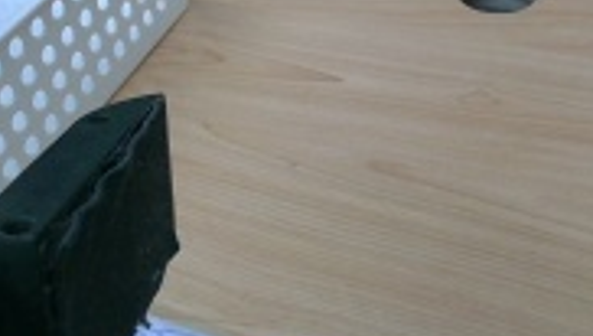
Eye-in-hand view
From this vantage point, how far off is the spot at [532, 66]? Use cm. 35.8 centimeters.
